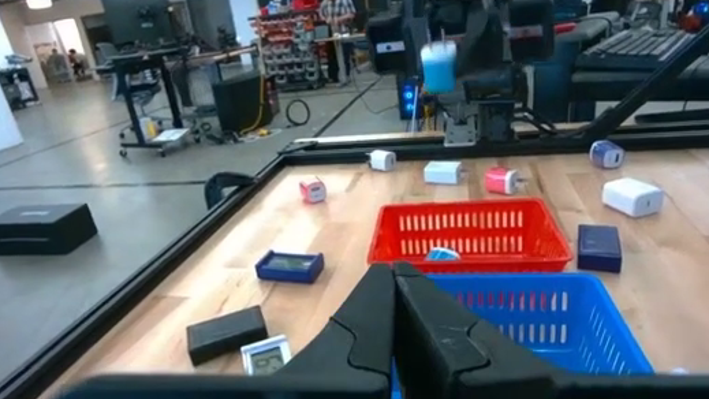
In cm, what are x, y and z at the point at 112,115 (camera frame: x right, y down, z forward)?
(-290.5, -100.8, 525.8)

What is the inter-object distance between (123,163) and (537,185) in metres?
4.122

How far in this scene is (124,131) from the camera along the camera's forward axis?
15.571 ft

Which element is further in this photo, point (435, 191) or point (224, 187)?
point (224, 187)

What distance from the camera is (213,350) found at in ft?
1.145

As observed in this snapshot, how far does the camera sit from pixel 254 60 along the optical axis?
493.3 centimetres

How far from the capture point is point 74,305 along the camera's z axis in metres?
1.973

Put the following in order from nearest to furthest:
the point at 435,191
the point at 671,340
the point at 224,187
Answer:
the point at 671,340 → the point at 435,191 → the point at 224,187

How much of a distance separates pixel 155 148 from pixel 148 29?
3.574ft

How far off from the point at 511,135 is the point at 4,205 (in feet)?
12.674

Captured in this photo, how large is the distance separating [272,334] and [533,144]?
20.23 inches

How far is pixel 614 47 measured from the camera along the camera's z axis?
95.0 centimetres

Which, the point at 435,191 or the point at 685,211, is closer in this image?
the point at 685,211

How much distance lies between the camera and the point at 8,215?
2635 millimetres

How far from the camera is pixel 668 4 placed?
4142 mm

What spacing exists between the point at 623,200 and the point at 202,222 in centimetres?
50.0

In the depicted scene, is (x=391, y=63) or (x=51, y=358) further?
(x=391, y=63)

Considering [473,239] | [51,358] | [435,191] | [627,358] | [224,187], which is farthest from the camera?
[224,187]

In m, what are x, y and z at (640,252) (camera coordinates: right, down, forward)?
(0.271, 0.050, 0.419)

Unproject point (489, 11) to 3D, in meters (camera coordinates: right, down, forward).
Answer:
(0.129, -0.180, 0.423)

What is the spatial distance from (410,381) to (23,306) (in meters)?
2.513

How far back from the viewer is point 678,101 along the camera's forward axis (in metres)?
0.850

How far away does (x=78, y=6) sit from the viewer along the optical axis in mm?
4823
